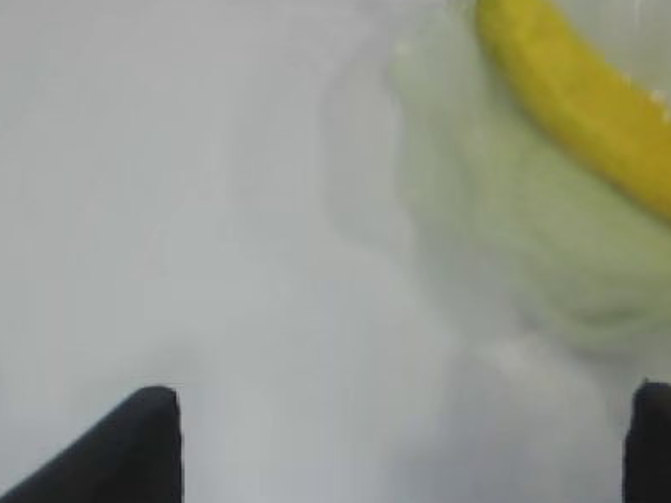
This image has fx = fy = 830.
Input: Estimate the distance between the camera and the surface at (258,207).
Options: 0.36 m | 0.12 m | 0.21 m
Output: 0.36 m
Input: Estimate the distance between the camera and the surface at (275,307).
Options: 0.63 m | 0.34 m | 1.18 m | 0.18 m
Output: 0.34 m
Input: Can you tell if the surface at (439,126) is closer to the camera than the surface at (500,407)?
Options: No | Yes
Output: No
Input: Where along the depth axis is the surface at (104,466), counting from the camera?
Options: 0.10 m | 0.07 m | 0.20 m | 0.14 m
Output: 0.10 m
